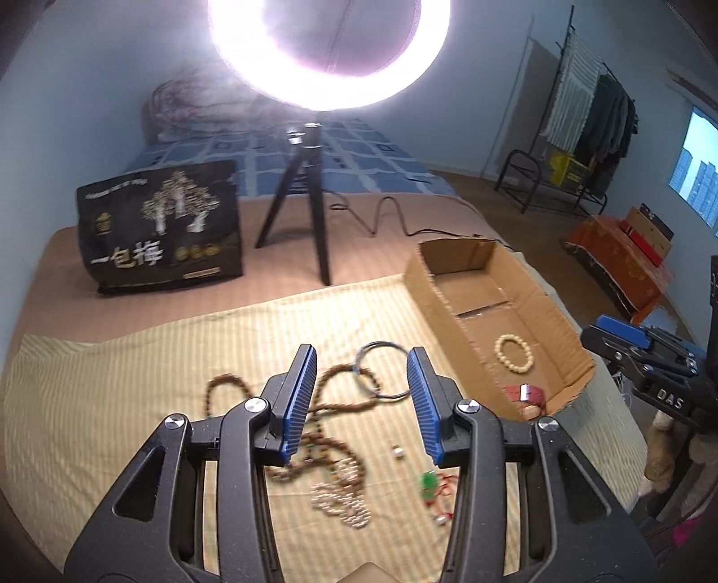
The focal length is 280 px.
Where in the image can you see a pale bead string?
(341, 502)

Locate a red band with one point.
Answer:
[525, 397]

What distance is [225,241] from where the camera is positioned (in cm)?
30.2

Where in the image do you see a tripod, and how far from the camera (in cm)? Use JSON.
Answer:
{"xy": [310, 189], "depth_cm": 31.3}

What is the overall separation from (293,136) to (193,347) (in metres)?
0.255

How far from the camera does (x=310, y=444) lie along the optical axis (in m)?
0.210

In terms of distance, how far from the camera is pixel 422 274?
31.5cm

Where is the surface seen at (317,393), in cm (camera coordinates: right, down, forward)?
(-4.0, 10.4, 24.6)

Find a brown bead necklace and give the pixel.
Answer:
(341,406)

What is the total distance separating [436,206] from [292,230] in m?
0.336

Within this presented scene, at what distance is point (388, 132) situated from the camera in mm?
1544

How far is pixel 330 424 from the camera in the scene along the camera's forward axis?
228 millimetres

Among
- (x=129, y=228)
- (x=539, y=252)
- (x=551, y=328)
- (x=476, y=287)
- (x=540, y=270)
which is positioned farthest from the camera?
(x=539, y=252)

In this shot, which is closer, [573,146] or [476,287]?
[476,287]

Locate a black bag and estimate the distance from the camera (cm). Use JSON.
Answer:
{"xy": [162, 229], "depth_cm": 26.4}

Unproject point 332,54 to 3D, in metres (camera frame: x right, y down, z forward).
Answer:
(-0.028, -0.237, 0.211)

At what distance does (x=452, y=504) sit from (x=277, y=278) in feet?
1.093

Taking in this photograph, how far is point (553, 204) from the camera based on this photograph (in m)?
1.975

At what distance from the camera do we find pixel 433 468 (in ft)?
0.684

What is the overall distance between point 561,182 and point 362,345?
86.36 inches

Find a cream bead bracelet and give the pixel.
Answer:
[514,352]

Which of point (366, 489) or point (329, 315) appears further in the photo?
point (329, 315)

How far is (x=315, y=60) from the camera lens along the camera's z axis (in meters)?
0.209
